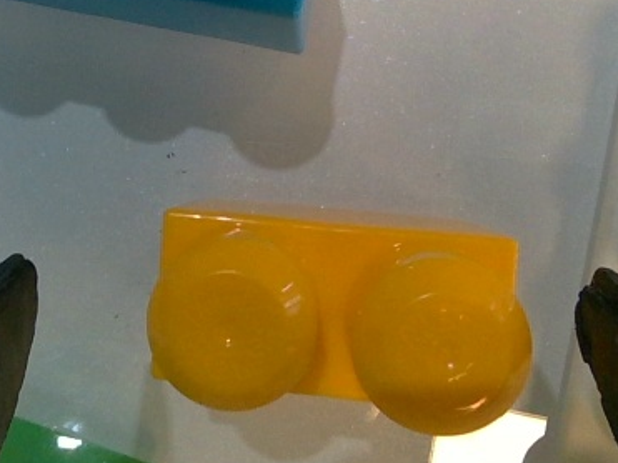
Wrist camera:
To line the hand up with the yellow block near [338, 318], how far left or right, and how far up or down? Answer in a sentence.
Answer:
0.007 m to the right and 0.013 m down should do it.
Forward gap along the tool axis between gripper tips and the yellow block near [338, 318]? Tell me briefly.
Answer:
0.006 m.
